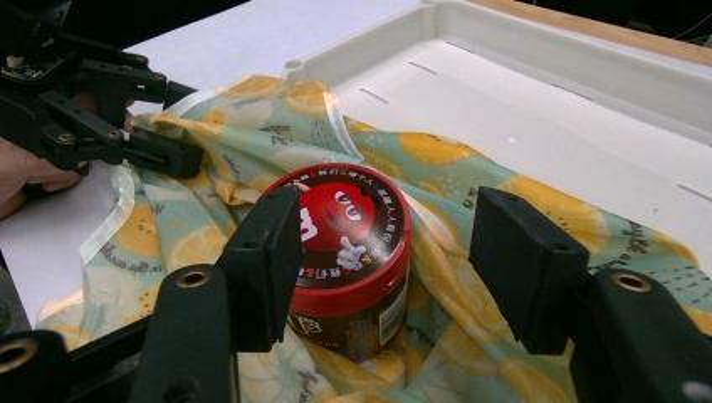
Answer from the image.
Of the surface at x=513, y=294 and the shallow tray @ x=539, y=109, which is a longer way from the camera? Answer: the shallow tray @ x=539, y=109
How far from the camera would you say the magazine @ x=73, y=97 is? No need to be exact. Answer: no magazine visible
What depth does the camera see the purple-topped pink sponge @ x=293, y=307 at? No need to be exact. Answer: not found
